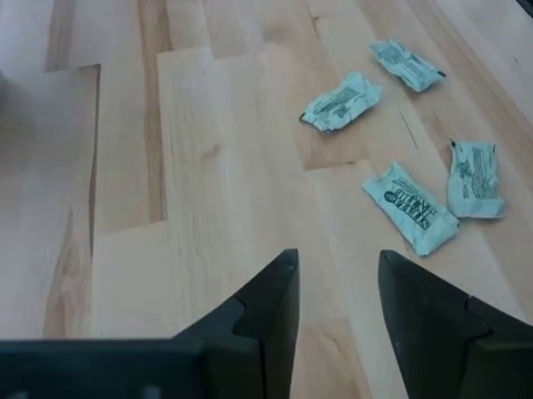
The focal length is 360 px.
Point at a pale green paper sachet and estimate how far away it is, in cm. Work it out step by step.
Location: (426, 223)
Edge pixels: (384, 173), (442, 243)
Size in the image = √((442 − 384)² + (243 − 173)²) = 91 px
Physical size ≈ 5.4 cm
Depth = focal length × physical size ÷ size in the image = 360 × 5.4 ÷ 91 = 21.4 cm
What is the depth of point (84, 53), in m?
0.288
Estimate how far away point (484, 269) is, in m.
0.197
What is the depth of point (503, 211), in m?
0.211
